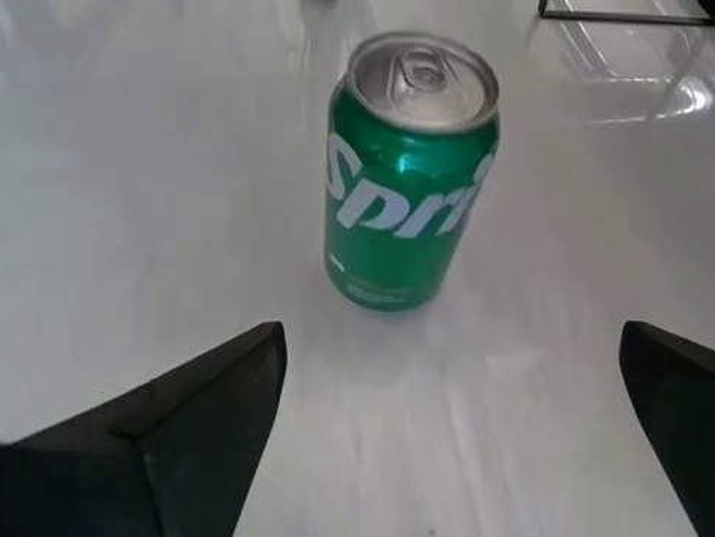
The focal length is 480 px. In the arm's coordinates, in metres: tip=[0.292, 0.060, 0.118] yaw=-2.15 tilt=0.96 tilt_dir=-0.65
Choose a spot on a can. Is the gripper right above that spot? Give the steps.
Can: at (411, 109)
Spot straight below the gripper: (404, 471)
Gap right in the picture ≈ -0.012 m
Gap up in the picture ≈ 0.091 m
Picture right, in the arm's axes = (cos(yaw), sin(yaw)) = (cos(-2.15), sin(-2.15)) = (-0.547, -0.837)
Picture up, in the arm's axes = (-sin(yaw), cos(yaw)) = (0.837, -0.547)
Move = gap right · picture right + gap up · picture up = -0.012 · (-0.547, -0.837) + 0.091 · (0.837, -0.547) = (0.083, -0.040) m
Target = tip + move = (0.292, 0.060) + (0.083, -0.040) = (0.375, 0.020) m
Distance to move = √(0.083² + (-0.040)²) = 0.092 m
Lined up (within 0.02 m)? 0.092 ≥ 0.02, so no
